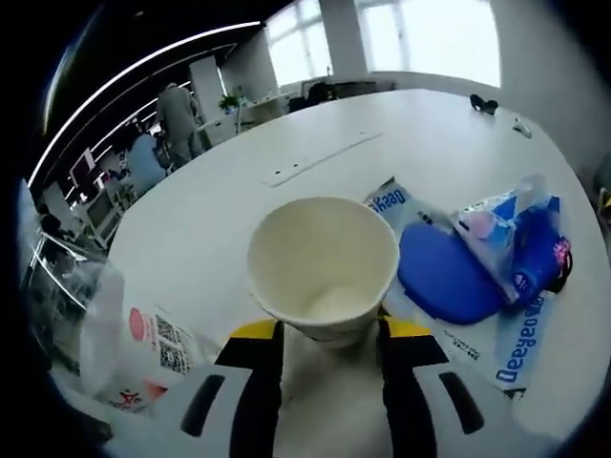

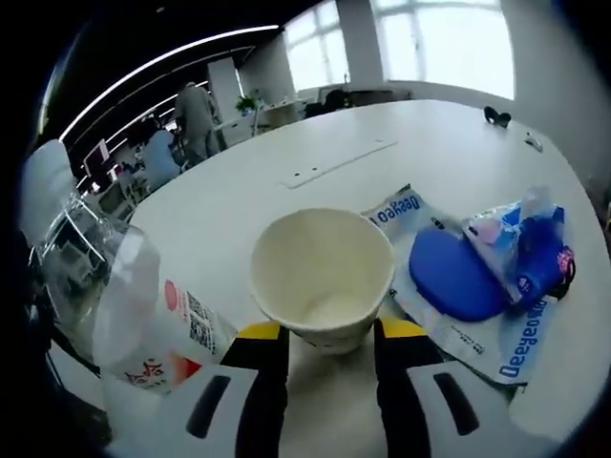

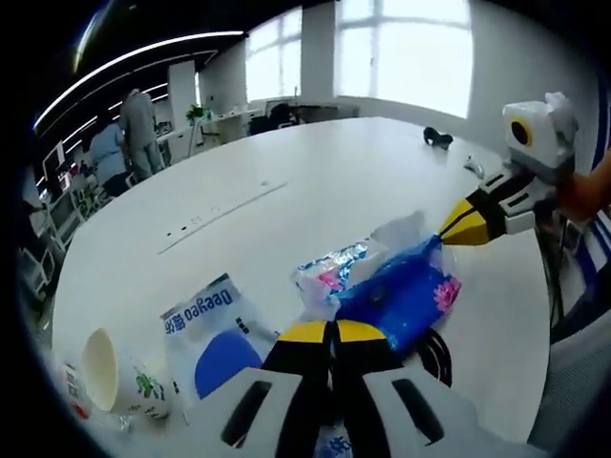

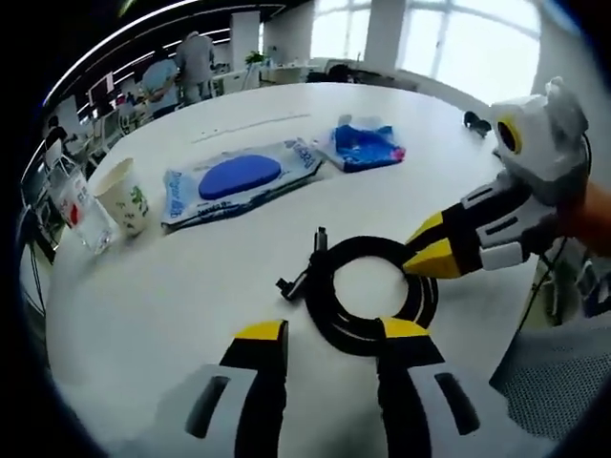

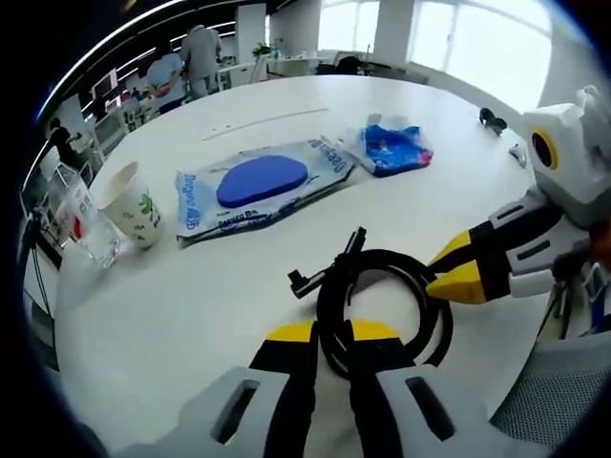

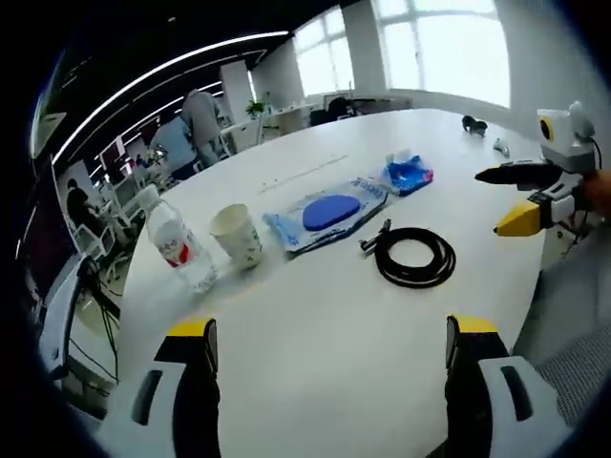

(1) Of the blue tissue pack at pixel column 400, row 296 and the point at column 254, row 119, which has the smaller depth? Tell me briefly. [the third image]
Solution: The blue tissue pack at pixel column 400, row 296.
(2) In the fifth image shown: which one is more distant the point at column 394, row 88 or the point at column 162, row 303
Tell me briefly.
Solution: The point at column 394, row 88 lies farther out.
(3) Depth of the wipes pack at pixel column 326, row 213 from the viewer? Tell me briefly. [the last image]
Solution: It's about 343 mm away.
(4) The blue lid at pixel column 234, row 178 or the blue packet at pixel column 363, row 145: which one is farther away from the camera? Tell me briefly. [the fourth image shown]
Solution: The more distant is the blue packet.
